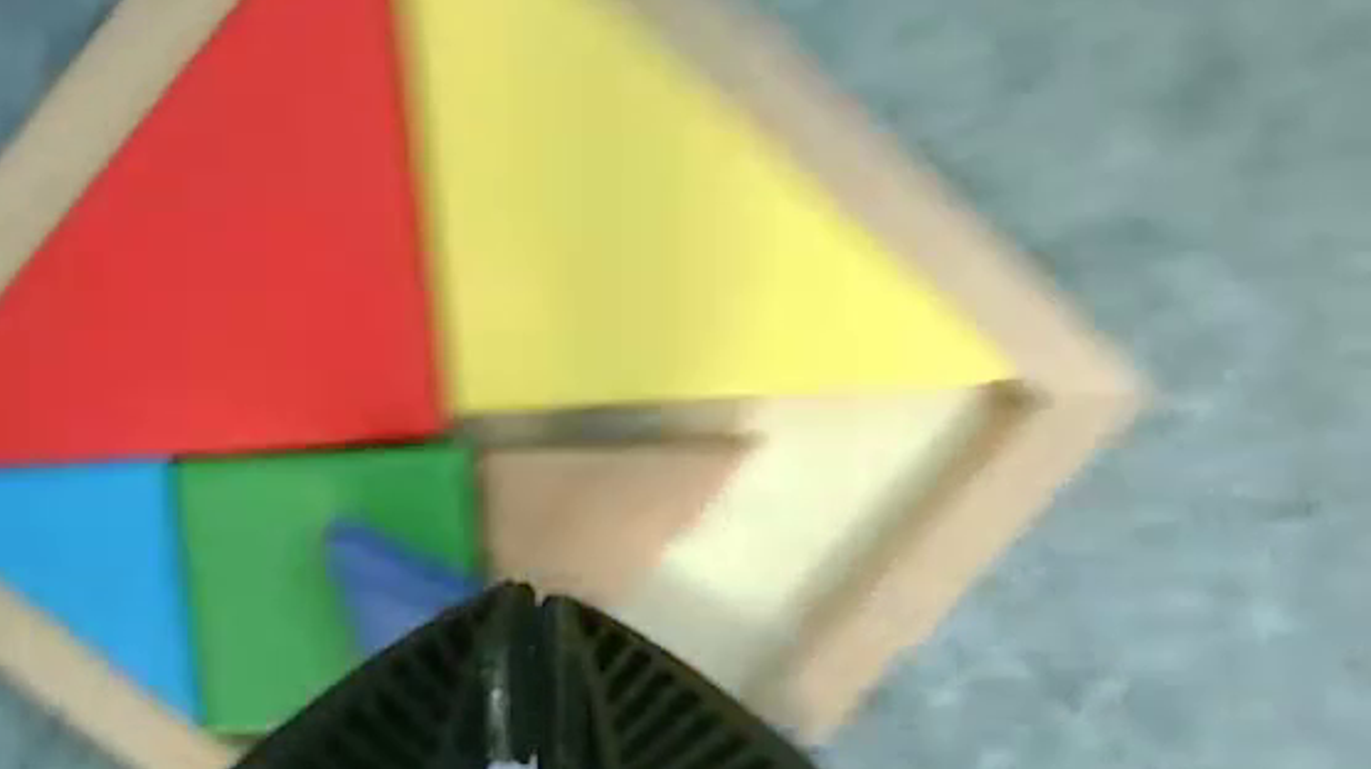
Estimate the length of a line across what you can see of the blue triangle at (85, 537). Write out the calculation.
Actual size ≈ 2.1 cm
Edges: (37, 603), (142, 463)
Size in pixels = √((142 − 37)² + (603 − 463)²) = 175 px
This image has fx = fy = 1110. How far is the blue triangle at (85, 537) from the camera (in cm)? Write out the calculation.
Depth = focal length × actual size / size in pixels = 1110 × 2.1 / 175 = 13.3 cm
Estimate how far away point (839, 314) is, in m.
0.133
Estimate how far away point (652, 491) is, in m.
0.137
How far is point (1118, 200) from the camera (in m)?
0.142
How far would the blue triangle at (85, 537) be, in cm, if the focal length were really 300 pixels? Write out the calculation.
Depth = focal length × actual size / size in pixels = 300 × 2.1 / 175 = 3.6 cm
